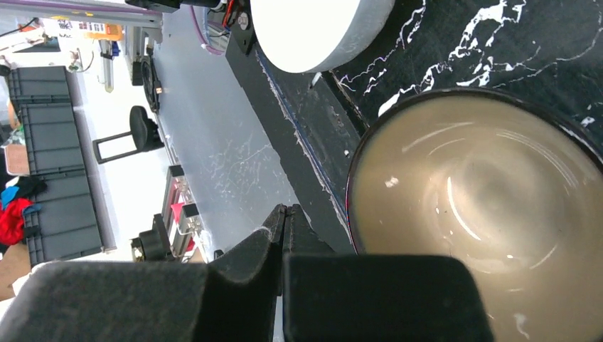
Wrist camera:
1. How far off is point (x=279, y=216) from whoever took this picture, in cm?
12.1
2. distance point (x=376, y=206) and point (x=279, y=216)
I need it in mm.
80
